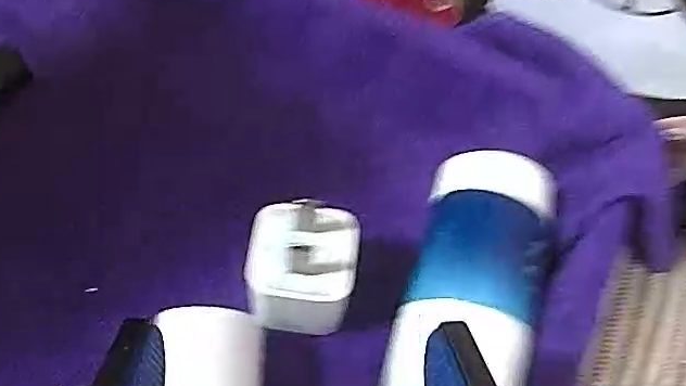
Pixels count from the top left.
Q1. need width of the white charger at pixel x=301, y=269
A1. About 2.9 cm

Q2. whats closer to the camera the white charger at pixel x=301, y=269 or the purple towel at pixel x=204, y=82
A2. The white charger

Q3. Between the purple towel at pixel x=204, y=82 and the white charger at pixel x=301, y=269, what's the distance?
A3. About 9.3 cm

